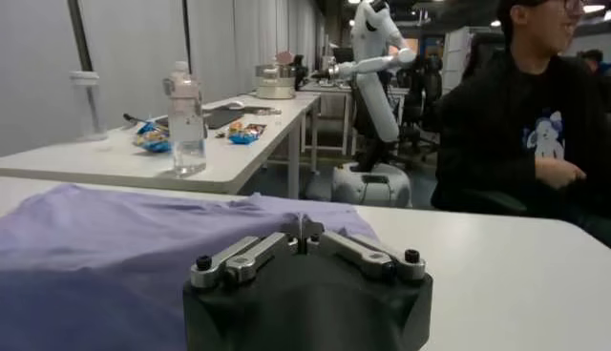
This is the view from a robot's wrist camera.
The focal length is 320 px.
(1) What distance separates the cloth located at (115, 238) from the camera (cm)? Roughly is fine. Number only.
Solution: 42
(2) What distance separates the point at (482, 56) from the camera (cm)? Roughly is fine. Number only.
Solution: 115
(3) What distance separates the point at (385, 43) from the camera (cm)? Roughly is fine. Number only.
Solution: 203
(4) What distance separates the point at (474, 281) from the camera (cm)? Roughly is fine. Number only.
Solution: 36
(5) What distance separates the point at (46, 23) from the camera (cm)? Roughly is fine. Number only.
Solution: 161
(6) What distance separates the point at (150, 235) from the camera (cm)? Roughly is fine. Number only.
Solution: 43
